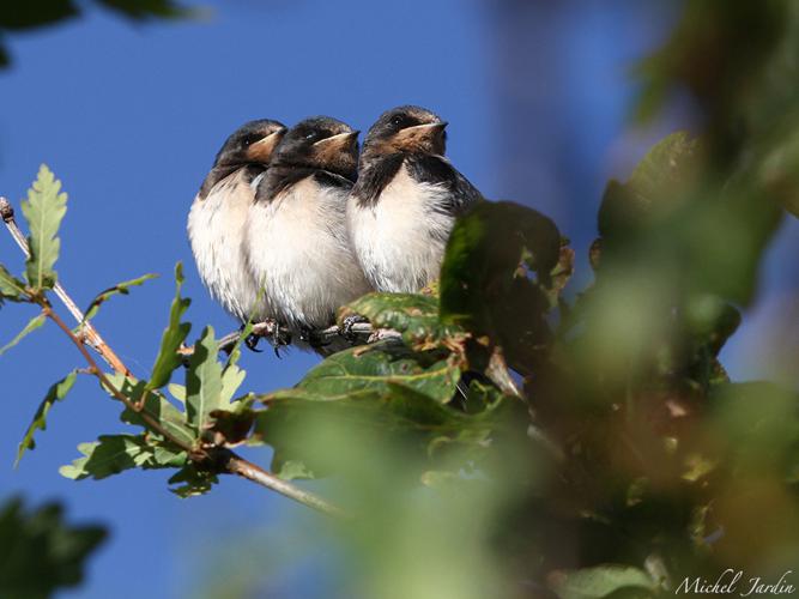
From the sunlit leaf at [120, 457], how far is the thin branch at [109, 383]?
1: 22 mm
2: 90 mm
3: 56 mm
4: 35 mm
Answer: 3
